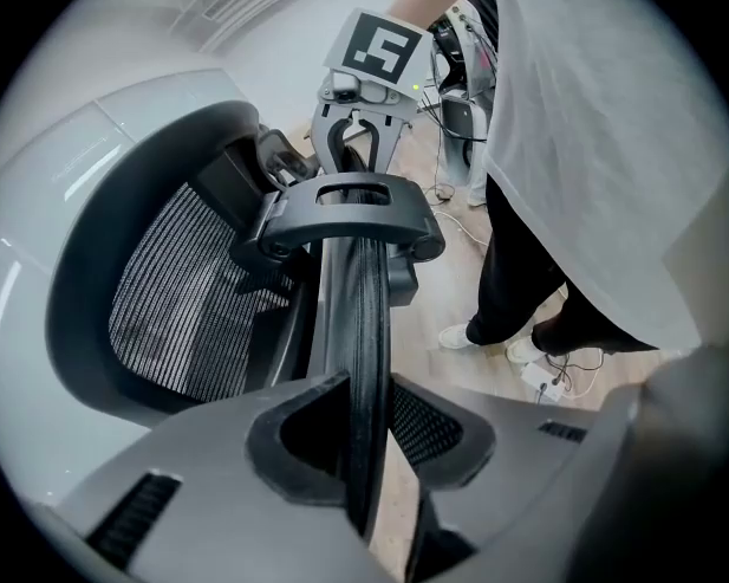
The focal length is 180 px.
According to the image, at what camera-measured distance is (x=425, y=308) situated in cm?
90.2

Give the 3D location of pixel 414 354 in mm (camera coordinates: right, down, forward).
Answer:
(241, 307, 824)

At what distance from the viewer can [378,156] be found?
182 millimetres

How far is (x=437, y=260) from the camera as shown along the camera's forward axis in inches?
38.92

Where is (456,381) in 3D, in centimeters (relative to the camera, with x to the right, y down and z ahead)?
(40.3, 39.6, 68.1)

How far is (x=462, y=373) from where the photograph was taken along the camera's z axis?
685 mm

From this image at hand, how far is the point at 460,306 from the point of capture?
822mm

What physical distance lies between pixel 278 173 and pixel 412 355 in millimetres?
1912

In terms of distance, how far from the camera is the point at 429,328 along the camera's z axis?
0.848 meters

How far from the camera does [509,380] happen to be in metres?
0.578

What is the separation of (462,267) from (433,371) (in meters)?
0.571

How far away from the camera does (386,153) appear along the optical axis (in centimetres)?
18.0

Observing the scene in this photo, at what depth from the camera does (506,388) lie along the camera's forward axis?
1.872ft

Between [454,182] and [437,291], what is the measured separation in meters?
0.988

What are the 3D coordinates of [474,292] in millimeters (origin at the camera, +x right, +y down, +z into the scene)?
(557, 6, 818)

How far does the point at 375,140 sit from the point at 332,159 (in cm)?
5.6
